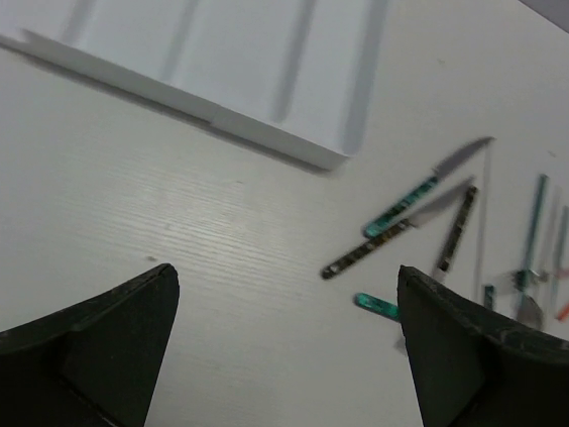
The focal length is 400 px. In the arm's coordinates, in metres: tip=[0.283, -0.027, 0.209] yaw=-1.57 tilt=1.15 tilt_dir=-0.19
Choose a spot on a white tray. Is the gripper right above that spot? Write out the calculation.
White tray: pixel (270, 62)
Where the gripper would land: (203, 298)
Gap right in the picture ~ 0.050 m
Gap up in the picture ~ 0.232 m
Picture right, in the arm's axes = (cos(yaw), sin(yaw)) = (cos(-1.57), sin(-1.57)) = (0.001, -1.000)
Picture up, in the arm's axes = (-sin(yaw), cos(yaw)) = (1.000, 0.001)
Move = gap right * picture right + gap up * picture up = 0.050 * (0.001, -1.000) + 0.232 * (1.000, 0.001) = (0.232, -0.050) m
New position = tip + move = (0.283, -0.027) + (0.232, -0.050) = (0.515, -0.077) m
Length of the move = sqrt(0.232**2 + (-0.050)**2) = 0.237 m
Lined up (within 0.02 m)? 0.237 >= 0.02, so no
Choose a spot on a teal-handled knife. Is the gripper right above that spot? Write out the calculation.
Teal-handled knife: pixel (467, 150)
Where the gripper would land: (203, 298)
Gap right in the picture ~ 0.301 m
Gap up in the picture ~ 0.182 m
Picture right, in the arm's axes = (cos(yaw), sin(yaw)) = (cos(-1.57), sin(-1.57)) = (0.001, -1.000)
Picture up, in the arm's axes = (-sin(yaw), cos(yaw)) = (1.000, 0.001)
Move = gap right * picture right + gap up * picture up = 0.301 * (0.001, -1.000) + 0.182 * (1.000, 0.001) = (0.182, -0.301) m
New position = tip + move = (0.283, -0.027) + (0.182, -0.301) = (0.465, -0.328) m
Length of the move = sqrt(0.182**2 + (-0.301)**2) = 0.352 m
Lined up (within 0.02 m)? 0.352 >= 0.02, so no
